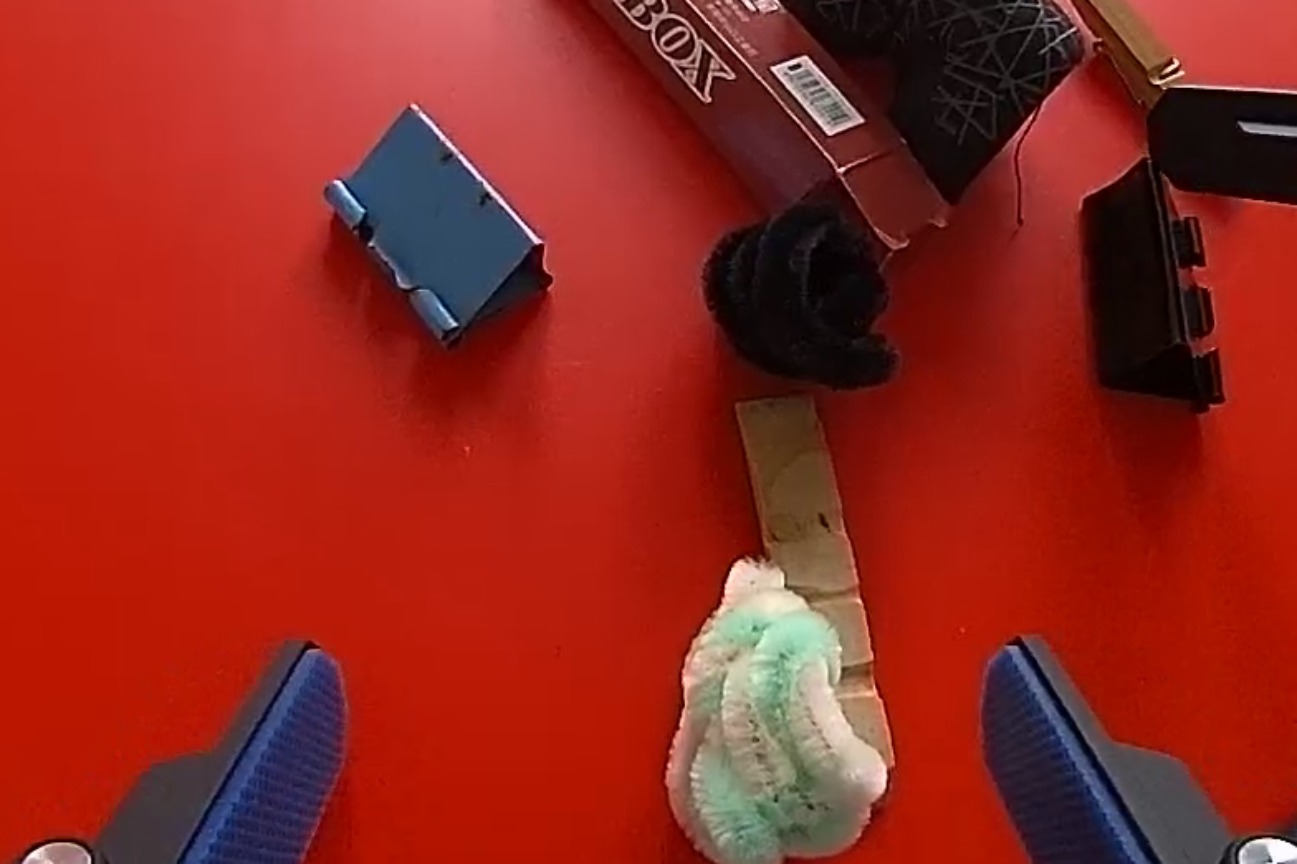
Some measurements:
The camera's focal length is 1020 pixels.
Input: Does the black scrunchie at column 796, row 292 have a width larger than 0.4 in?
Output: Yes
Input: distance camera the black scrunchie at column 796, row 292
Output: 136 mm
